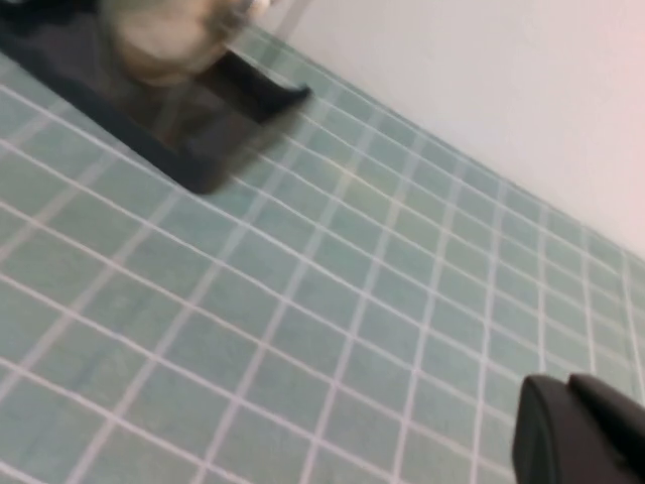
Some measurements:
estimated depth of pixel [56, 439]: 27.3 cm.
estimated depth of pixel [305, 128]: 52.0 cm.
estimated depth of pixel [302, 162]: 48.7 cm.
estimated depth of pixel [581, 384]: 10.9 cm.
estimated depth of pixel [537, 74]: 56.6 cm.
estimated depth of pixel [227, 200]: 42.0 cm.
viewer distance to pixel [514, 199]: 60.6 cm.
